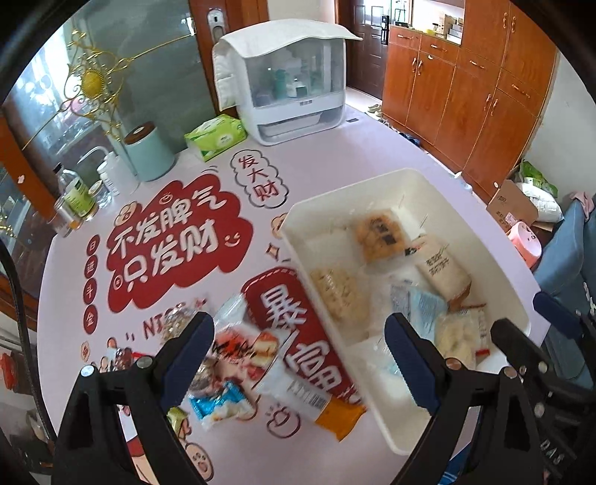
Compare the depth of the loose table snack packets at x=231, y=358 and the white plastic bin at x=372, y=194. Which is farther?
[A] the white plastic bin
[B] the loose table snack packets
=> A
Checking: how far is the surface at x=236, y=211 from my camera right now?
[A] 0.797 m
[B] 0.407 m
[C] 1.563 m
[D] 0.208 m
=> B
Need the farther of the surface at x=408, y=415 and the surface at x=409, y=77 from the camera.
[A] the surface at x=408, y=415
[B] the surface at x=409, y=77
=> B
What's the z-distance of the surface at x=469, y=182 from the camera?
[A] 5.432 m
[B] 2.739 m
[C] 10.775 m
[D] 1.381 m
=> D
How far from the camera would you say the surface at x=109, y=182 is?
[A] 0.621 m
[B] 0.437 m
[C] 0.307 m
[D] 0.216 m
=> B
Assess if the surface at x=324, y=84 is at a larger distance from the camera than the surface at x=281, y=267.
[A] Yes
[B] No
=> A
